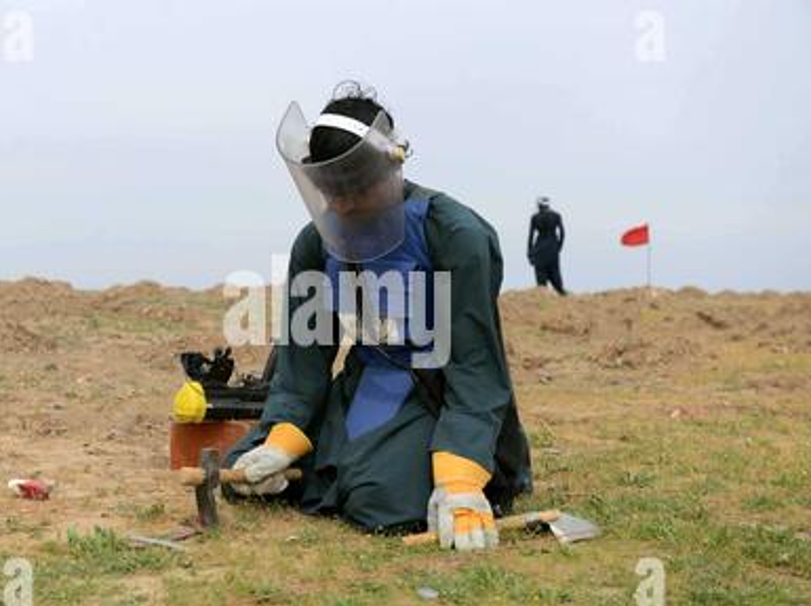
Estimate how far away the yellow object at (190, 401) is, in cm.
564.1
